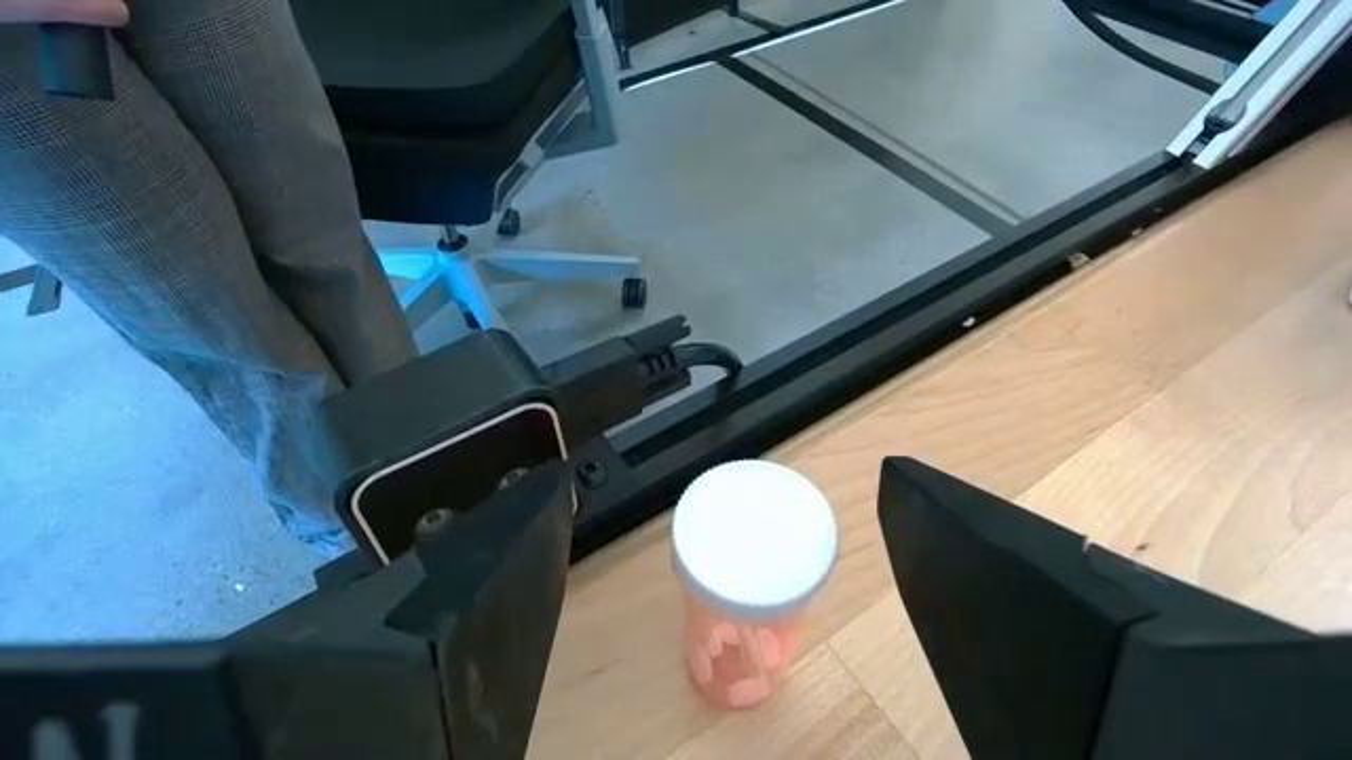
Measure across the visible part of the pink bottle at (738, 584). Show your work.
Physical size ≈ 2.3 cm
Endpoints: (684, 591), (830, 574)
Size in pixels = √((830 - 684)² + (591 - 574)²) = 147 px
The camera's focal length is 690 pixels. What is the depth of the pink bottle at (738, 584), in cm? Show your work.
Depth = focal length · physical size / size in pixels = 690 · 2.3 / 147 = 10.8 cm
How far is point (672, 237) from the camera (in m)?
1.570
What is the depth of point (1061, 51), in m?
2.189
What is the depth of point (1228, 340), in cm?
22.1
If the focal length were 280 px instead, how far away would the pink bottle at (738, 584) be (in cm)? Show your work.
Depth = focal length · physical size / size in pixels = 280 · 2.3 / 147 = 4.4 cm
